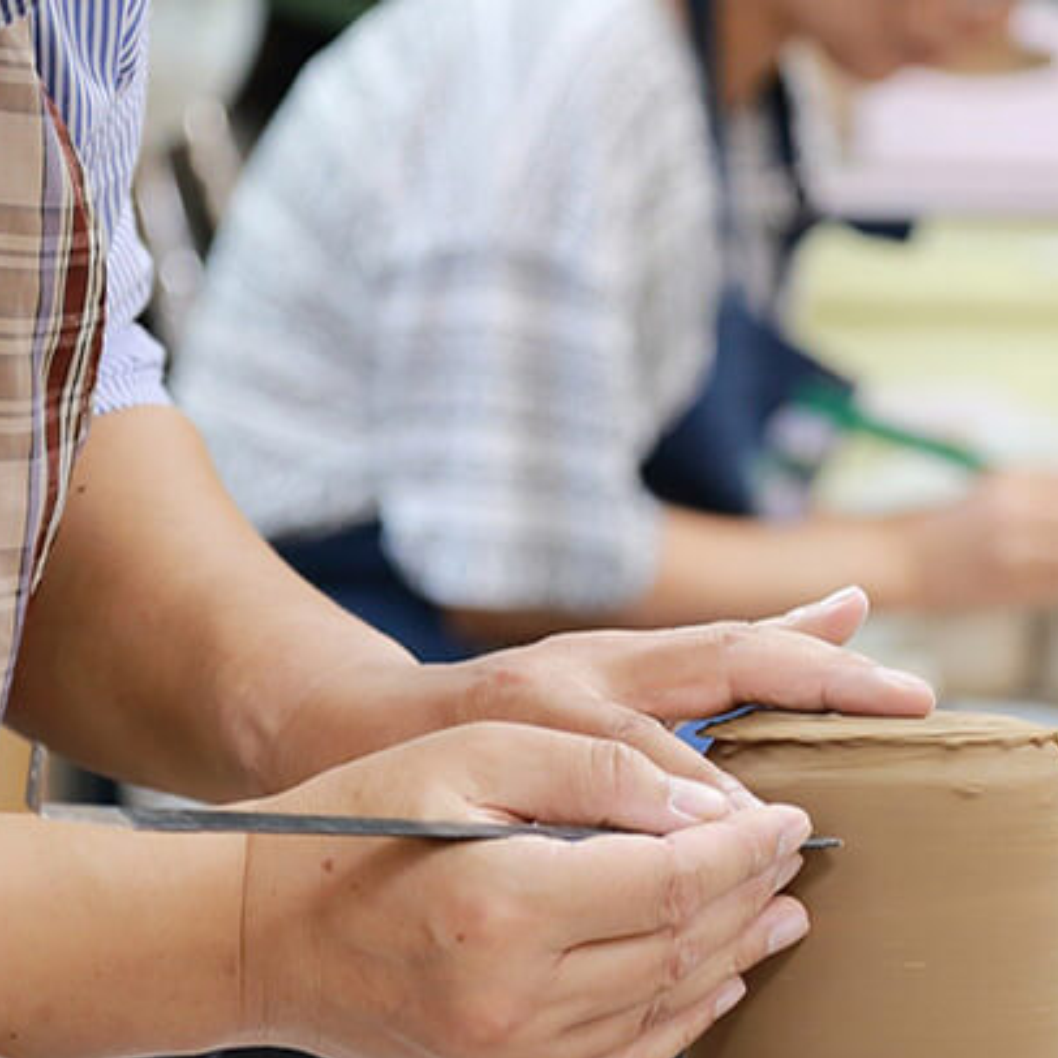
the clay cylinder seen at x=897, y=1048 depth: 45.8 inches
estimated depth of the metal pottery tool seen at x=366, y=824: 42.9 inches
real distance the clay cylinder seen at x=897, y=1048 to the metal pottery tool seen at x=366, y=824: 7.1 inches
camera depth of the spot at x=379, y=1004: 44.4 inches
lens-to-spot at x=287, y=866 distance: 44.5 inches
distance camera to the spot at x=214, y=647: 54.5 inches
